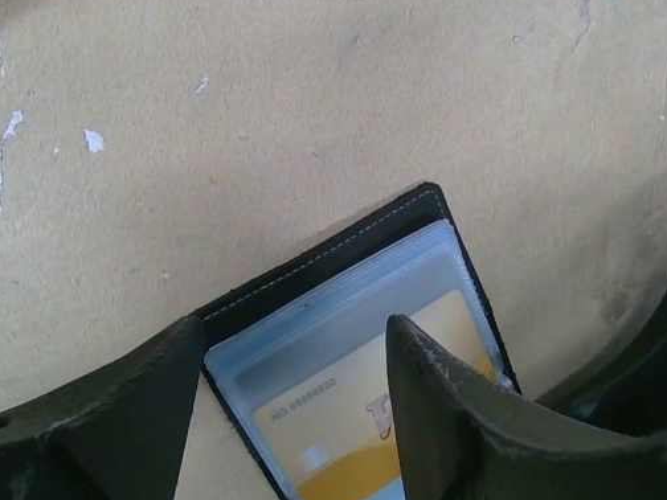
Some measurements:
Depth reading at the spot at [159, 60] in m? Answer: 0.154
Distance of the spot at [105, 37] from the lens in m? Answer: 0.148
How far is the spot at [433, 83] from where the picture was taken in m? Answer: 0.183
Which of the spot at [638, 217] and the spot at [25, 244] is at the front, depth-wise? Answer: spot at [25, 244]
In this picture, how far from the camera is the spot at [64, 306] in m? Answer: 0.156
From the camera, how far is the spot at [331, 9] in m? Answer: 0.168
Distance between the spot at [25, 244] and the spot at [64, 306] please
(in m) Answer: 0.022
